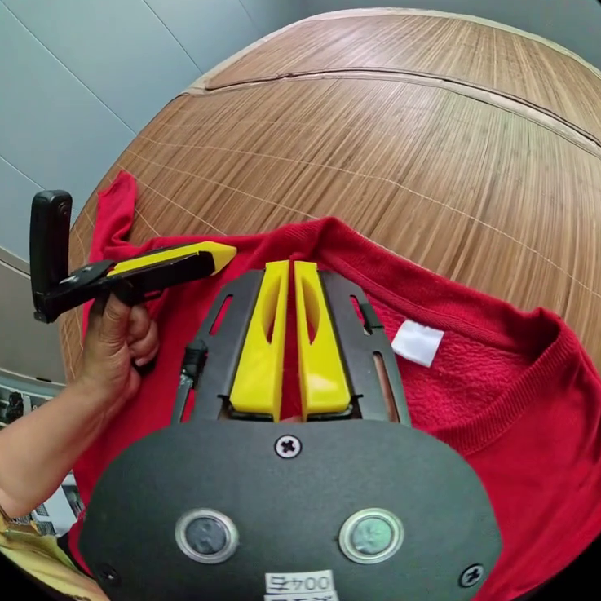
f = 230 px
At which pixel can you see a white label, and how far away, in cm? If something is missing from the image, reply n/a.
(417, 343), 12.3 cm
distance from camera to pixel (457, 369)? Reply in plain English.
Pixel (457, 369) appears at a camera distance of 11.2 cm.
